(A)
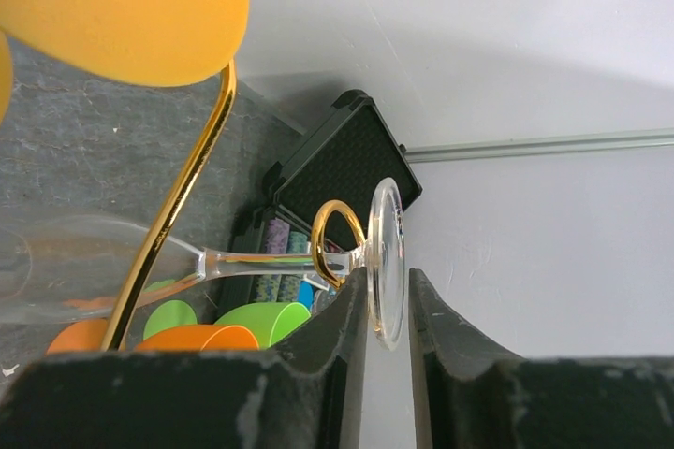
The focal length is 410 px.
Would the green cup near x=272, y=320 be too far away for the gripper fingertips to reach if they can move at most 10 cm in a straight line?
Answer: Yep
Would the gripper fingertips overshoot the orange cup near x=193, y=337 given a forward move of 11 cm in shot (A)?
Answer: Yep
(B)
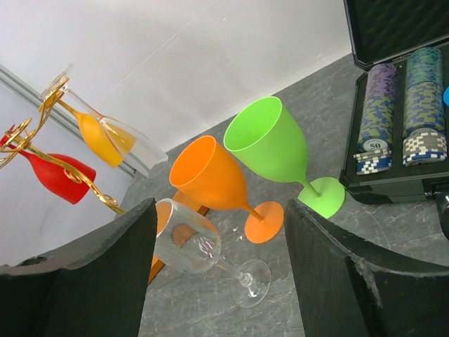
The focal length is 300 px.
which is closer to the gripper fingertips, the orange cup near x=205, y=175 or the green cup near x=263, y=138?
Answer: The green cup
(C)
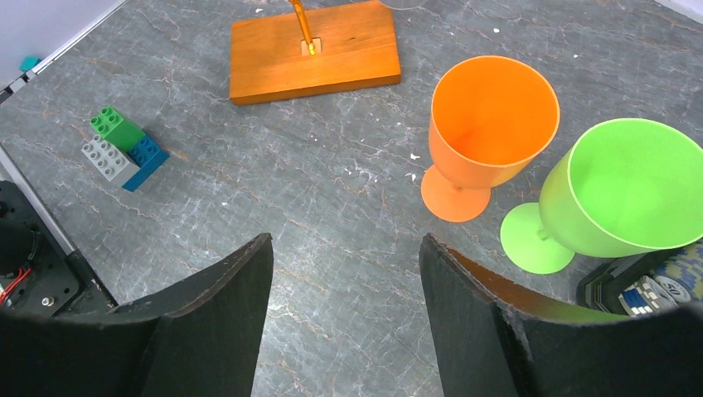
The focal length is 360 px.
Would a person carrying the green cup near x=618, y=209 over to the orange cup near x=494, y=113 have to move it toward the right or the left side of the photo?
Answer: Left
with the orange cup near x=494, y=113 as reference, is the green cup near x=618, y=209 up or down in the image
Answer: Down
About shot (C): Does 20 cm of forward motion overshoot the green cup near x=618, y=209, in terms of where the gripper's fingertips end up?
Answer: Yep
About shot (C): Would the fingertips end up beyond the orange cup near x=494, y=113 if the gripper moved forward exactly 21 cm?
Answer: Yep
